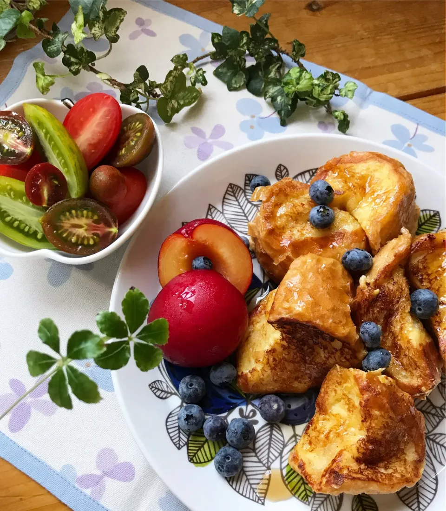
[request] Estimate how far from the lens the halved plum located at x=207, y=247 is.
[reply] Around 36.5 cm.
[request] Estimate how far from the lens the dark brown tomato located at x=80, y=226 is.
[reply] Around 35.5 cm.
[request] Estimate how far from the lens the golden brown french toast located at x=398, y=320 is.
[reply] Around 34.5 cm.
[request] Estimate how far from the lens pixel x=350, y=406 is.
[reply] Around 32.9 cm.
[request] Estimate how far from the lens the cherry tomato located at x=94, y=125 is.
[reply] Around 37.3 cm.
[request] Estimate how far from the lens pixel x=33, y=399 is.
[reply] Around 36.7 cm.
